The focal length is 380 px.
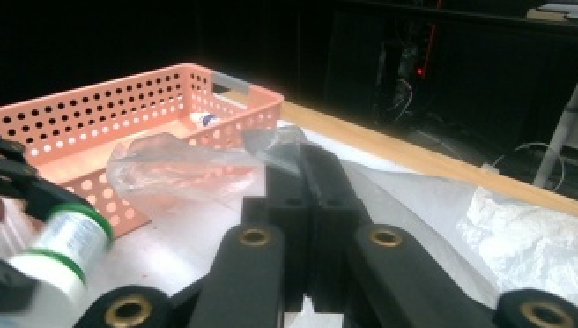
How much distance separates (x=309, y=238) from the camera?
0.276ft

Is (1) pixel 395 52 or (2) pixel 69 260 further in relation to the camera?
(1) pixel 395 52

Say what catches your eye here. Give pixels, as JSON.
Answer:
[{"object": "bag", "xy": [177, 164]}]

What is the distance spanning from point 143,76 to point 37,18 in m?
0.67

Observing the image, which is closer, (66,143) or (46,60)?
(66,143)

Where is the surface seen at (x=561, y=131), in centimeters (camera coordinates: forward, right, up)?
(142.8, 97.6, 11.7)

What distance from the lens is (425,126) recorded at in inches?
78.63

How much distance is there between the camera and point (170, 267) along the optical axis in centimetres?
31.9

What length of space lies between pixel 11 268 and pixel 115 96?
380mm

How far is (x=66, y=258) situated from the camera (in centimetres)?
17.7

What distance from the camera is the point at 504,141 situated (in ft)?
5.44

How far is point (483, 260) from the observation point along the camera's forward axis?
1.039 feet

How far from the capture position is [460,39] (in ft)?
5.87

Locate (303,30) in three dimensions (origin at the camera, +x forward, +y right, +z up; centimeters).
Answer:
(151.2, 5.7, 52.3)

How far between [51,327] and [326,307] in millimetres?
155

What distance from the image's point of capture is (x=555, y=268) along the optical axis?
304mm

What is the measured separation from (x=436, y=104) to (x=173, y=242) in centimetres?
187.9

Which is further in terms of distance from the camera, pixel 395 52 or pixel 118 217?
pixel 395 52
